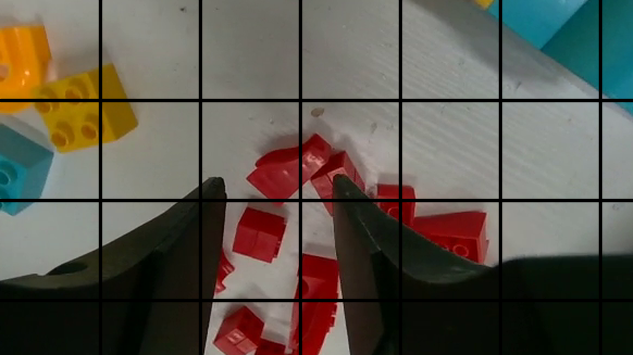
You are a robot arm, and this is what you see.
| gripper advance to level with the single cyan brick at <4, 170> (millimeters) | 31 |
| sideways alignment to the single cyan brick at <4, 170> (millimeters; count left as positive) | 128 |
